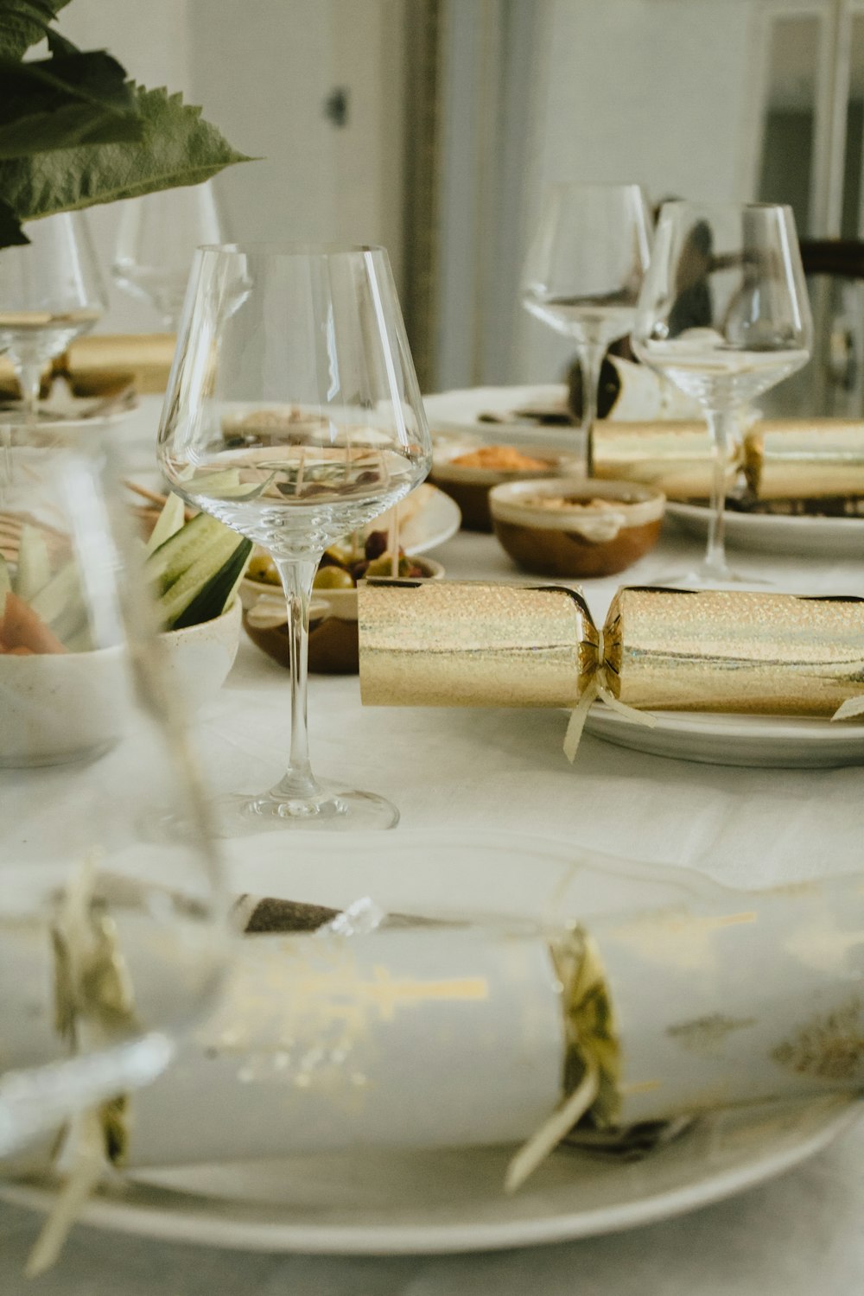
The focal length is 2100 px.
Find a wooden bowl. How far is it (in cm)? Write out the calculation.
Pixel: (576, 525)
Edge pixels: (493, 524), (661, 525)
Size in pixels = √((661 − 493)² + (525 − 524)²) = 168 px
Physical size ≈ 9.0 cm
Depth = focal length × physical size ÷ size in pixels = 2100 × 9.0 ÷ 168 = 112.5 cm
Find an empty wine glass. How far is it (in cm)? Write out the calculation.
Pixel: (295, 447)
Edge pixels: (289, 245), (305, 826)
Size in pixels = √((305 − 289)² + (826 − 245)²) = 581 px
Physical size ≈ 22.1 cm
Depth = focal length × physical size ÷ size in pixels = 2100 × 22.1 ÷ 581 = 79.9 cm
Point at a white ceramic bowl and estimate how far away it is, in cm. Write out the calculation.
Pixel: (202, 656)
Edge pixels: (179, 695), (236, 598)
Size in pixels = √((236 − 179)² + (695 − 598)²) = 113 px
Physical size ≈ 4.7 cm
Depth = focal length × physical size ÷ size in pixels = 2100 × 4.7 ÷ 113 = 87.3 cm
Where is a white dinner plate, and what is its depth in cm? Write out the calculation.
Pixel: (501, 403)
Edge pixels: (424, 404), (578, 429)
Size in pixels = √((578 − 424)² + (429 − 404)²) = 156 px
Physical size ≈ 12.3 cm
Depth = focal length × physical size ÷ size in pixels = 2100 × 12.3 ÷ 156 = 165.6 cm
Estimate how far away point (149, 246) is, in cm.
150.7
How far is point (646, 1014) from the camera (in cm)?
59.7
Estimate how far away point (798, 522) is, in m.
1.198
